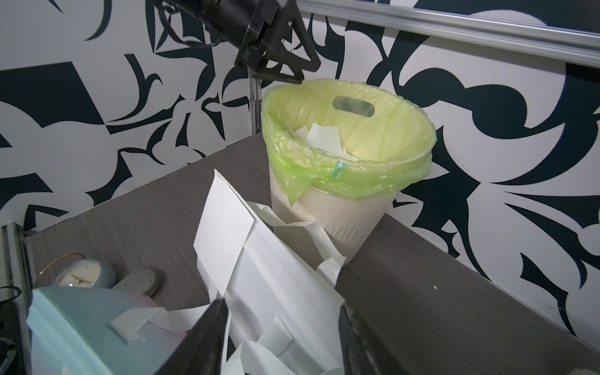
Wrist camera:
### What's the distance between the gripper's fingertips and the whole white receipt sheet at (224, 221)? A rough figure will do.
About 7 inches

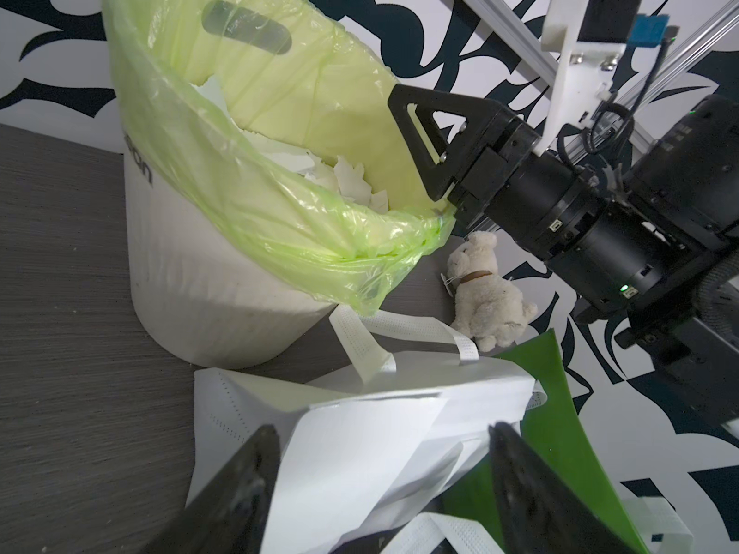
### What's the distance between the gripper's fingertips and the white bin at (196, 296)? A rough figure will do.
About 8 inches

